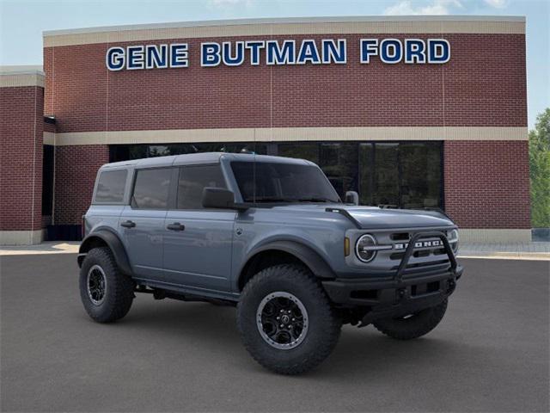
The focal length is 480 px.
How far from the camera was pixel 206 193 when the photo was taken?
181 inches

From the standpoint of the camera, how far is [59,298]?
7941 mm

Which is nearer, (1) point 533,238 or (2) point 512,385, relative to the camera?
(2) point 512,385

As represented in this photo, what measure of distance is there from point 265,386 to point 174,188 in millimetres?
2756

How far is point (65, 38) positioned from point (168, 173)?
16512 mm

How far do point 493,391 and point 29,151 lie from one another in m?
17.7

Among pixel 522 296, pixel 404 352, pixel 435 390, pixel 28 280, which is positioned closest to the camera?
pixel 435 390

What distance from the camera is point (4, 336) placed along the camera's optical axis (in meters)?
5.61

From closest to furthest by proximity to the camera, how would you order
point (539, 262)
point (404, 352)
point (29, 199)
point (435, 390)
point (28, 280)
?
1. point (435, 390)
2. point (404, 352)
3. point (28, 280)
4. point (539, 262)
5. point (29, 199)

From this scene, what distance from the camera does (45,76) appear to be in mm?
19625

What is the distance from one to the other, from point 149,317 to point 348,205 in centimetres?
323

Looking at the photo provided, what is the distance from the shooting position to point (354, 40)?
17.9 metres

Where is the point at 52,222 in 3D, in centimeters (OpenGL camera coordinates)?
(-886, -63, -1931)

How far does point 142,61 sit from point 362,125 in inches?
345

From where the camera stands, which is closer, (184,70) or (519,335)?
(519,335)

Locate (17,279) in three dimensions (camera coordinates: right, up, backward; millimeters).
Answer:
(-5301, -1496, -9977)

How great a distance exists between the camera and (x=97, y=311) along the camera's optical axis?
6320mm

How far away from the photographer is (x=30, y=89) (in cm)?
1761

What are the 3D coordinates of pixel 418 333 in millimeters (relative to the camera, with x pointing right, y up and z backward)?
(1622, -1437, -5492)

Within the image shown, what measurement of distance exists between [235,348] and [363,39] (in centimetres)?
1523

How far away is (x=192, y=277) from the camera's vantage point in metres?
5.34

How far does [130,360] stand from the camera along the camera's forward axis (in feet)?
15.6

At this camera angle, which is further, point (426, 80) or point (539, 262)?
point (426, 80)
